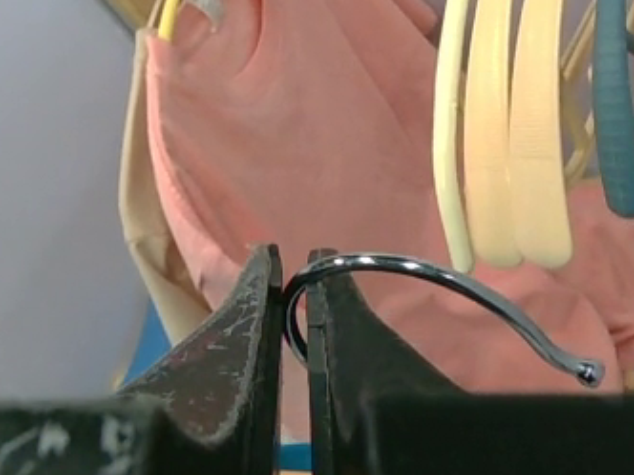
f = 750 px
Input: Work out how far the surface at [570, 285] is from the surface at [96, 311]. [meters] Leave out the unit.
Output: 0.568
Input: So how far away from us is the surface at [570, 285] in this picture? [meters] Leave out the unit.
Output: 0.689
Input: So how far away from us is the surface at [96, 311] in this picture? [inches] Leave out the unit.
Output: 37.1
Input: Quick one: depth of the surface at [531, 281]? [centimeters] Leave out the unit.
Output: 68.2
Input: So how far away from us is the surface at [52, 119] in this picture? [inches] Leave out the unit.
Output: 35.9
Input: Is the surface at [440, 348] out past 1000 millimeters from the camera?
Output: no
